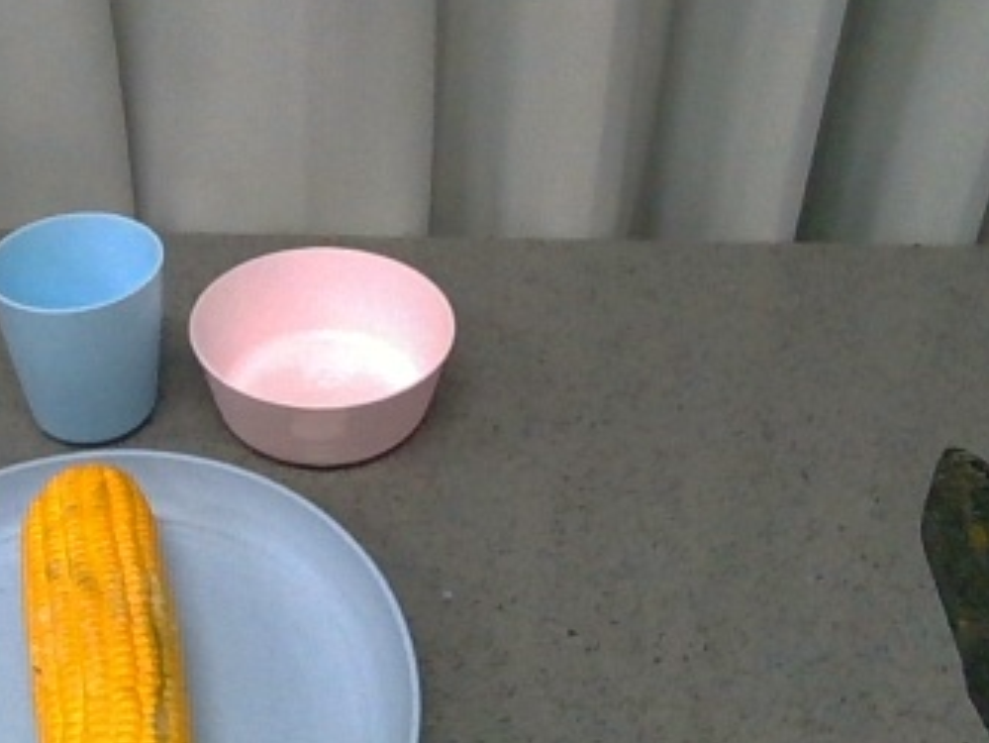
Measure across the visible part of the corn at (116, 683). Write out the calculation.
Physical size ≈ 4.8 cm
Edge pixels: (35, 694), (185, 674)
Apparent size = √((185 − 35)² + (694 − 674)²) = 151 px
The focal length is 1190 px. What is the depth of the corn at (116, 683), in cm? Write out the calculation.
Distance = focal length × physical size ÷ apparent size = 1190 × 4.8 ÷ 151 = 37.8 cm
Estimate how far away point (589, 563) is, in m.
0.468
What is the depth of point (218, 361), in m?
0.551
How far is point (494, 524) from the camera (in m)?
0.488
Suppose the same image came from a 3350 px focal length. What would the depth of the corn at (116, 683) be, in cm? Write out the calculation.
Distance = focal length × physical size ÷ apparent size = 3350 × 4.8 ÷ 151 = 106.5 cm
